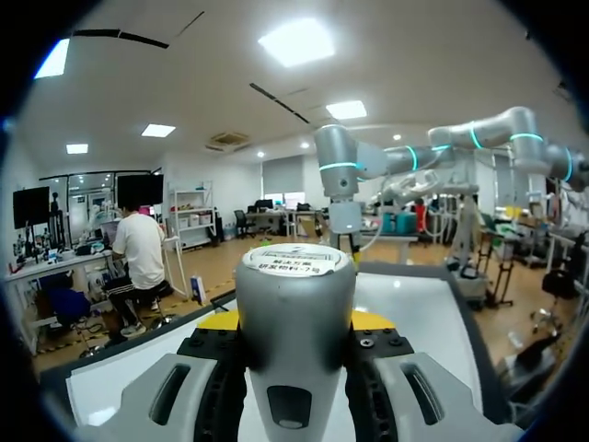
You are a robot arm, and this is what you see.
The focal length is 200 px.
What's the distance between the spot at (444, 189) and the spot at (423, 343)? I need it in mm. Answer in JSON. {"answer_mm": 1790}
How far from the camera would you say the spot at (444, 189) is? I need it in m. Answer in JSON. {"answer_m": 1.482}
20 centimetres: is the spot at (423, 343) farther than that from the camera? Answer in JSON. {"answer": true}
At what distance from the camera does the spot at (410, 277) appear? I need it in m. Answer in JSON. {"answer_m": 0.590}
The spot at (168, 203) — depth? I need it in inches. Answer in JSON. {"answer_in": 158.3}
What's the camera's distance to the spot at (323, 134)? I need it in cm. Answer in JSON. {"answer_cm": 46.1}
